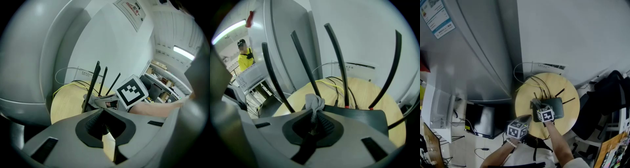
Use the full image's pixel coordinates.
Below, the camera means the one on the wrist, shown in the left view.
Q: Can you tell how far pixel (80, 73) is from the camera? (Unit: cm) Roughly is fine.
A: Approx. 47 cm
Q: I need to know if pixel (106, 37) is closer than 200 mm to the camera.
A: No
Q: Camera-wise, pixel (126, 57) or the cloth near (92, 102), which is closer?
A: The cloth near (92, 102)
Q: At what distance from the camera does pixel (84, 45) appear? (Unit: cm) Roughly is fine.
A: Approx. 35 cm
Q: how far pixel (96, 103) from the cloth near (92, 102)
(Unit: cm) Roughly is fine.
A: Approx. 2 cm
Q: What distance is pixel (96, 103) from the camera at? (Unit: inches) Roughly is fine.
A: Approx. 8 in
